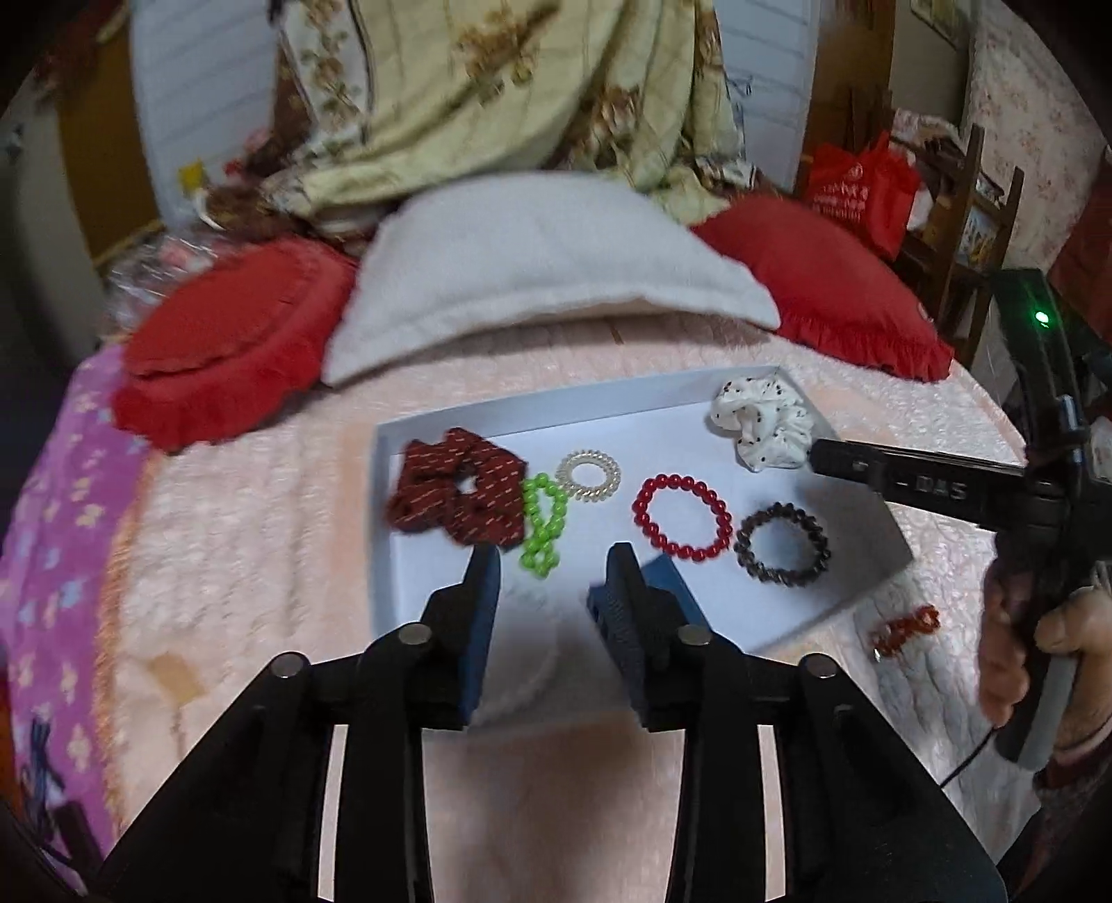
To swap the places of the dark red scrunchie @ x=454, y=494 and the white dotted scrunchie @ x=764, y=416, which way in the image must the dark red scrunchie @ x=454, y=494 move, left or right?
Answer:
right
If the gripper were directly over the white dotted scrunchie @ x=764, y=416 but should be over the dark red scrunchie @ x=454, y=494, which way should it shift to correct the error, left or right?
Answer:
left
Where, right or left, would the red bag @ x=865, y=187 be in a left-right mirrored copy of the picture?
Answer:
left
